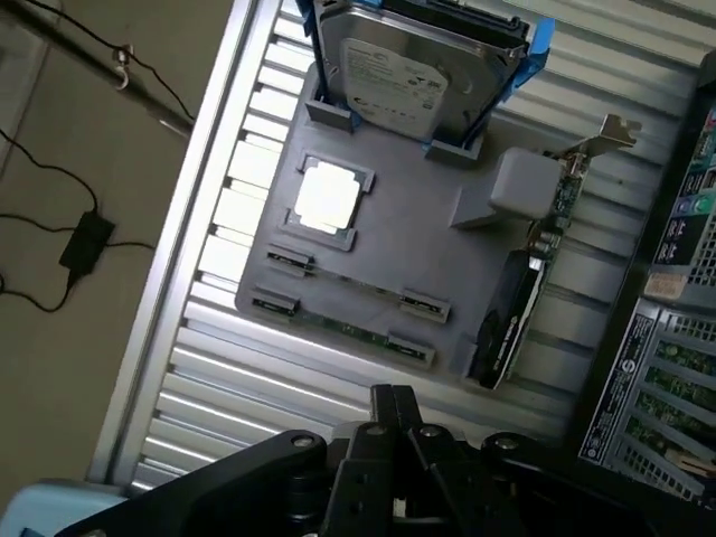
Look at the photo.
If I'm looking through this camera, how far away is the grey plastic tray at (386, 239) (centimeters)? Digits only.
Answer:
34.5
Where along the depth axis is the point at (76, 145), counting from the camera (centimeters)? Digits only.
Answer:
121.8
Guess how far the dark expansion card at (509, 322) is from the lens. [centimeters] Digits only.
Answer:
27.4
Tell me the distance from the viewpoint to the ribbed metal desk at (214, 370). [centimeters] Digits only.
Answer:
36.3
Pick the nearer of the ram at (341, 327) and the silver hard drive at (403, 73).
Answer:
silver hard drive
